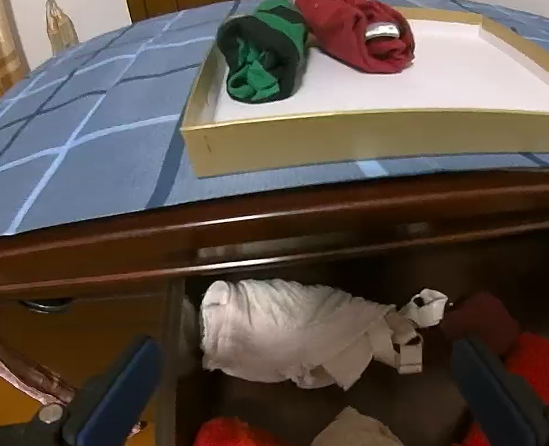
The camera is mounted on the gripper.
How far is pixel (466, 102) from where the picture was taken? Tell me briefly.
Answer: Close to 217mm.
Compare the depth of pixel (506, 228) and pixel (170, 41). Which is farther? Tell me briefly.
Answer: pixel (170, 41)
Distance from pixel (506, 228) to pixel (170, 41)? Tell me briefly.
Answer: Roughly 435mm in a straight line.
From the viewpoint of this shot, is pixel (276, 331) under 90mm away?
Answer: nope
Which one is more distant from the lens: pixel (50, 150) or pixel (104, 380)? Tell me briefly.
Answer: Farther: pixel (50, 150)
